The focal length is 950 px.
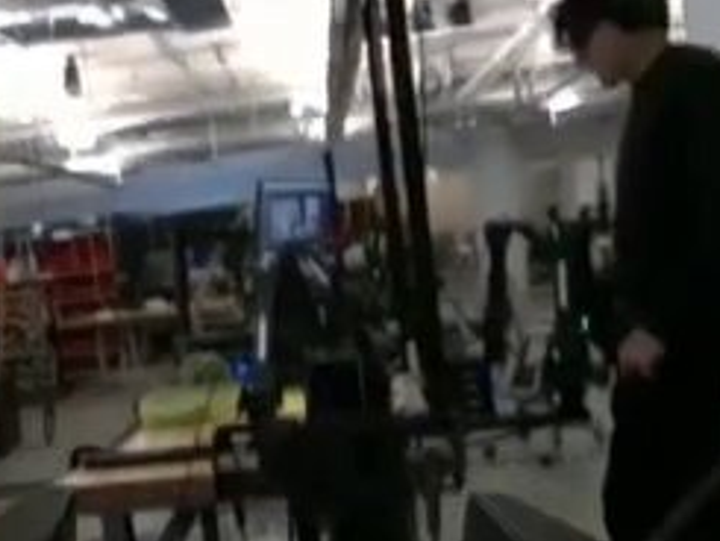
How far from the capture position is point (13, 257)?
6092 millimetres

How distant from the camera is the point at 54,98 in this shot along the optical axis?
608.3 centimetres

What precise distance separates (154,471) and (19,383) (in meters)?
4.484

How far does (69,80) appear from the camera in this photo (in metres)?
6.037

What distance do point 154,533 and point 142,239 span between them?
13.624ft

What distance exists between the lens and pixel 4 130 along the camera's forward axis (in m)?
6.072

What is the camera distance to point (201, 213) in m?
6.258

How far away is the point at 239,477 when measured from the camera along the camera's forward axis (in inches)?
74.69

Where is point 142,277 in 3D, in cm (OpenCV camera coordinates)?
(-144.5, 4.5, 619.3)

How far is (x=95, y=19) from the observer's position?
5.731 metres

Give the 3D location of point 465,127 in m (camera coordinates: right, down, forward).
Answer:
(0.604, -0.848, 6.079)

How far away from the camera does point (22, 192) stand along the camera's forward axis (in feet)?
20.225

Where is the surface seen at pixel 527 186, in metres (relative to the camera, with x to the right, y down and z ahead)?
(0.966, -0.486, 6.041)

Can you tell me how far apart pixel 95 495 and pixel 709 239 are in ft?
4.277

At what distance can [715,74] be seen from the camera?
2.042 m
